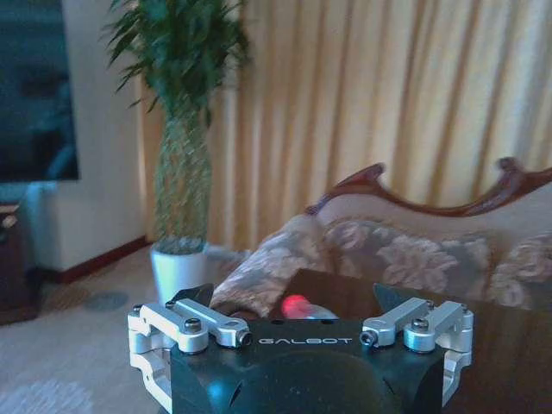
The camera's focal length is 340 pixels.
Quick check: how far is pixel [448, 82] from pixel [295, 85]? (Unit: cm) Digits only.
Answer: 91.8
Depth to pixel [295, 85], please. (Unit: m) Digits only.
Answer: 2.230
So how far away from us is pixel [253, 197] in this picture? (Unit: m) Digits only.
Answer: 2.446
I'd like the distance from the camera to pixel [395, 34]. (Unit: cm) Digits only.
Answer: 199.0
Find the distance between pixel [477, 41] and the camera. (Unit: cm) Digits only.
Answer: 188.8
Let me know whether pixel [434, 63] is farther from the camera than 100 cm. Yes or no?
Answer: Yes
